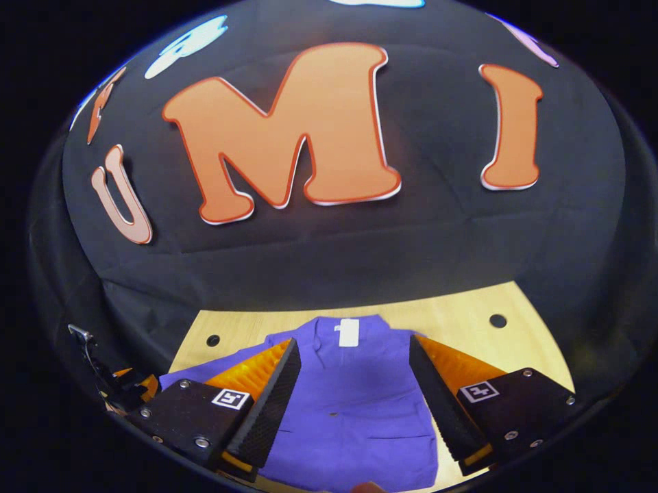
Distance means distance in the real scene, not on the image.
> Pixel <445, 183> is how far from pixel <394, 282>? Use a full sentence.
A straight line from pixel <394, 282> to pixel <445, 183> would be 0.307 m long.
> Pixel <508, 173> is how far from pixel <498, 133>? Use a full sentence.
A straight line from pixel <498, 133> to pixel <508, 173> would be 0.098 m long.
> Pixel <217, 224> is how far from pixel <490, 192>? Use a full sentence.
A straight line from pixel <490, 192> to pixel <217, 224> would be 0.544 m long.
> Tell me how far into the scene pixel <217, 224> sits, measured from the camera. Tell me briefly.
From the lens, pixel <217, 224> is about 0.397 m away.
